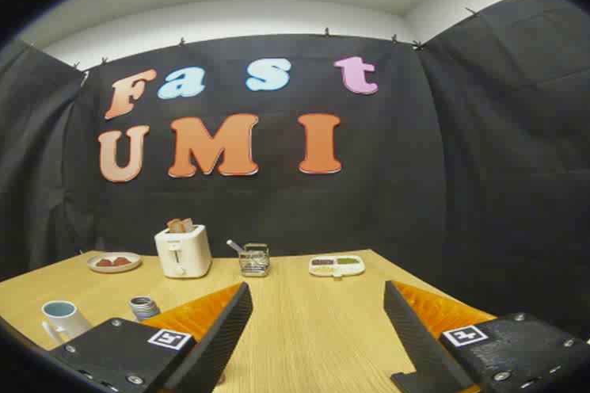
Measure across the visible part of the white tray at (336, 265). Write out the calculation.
True span ~ 17.8 cm
Edge pixels: (308, 266), (364, 266)
Span in pixels = 364 - 308 = 56 px
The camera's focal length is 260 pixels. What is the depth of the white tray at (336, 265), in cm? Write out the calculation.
Depth = focal length * true span / span in pixels = 260 * 17.8 / 56 = 82.6 cm
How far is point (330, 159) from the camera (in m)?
1.004
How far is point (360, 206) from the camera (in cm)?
100.6
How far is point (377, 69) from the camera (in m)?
1.049
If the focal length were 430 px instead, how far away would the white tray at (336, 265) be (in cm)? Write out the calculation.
Depth = focal length * true span / span in pixels = 430 * 17.8 / 56 = 136.7 cm
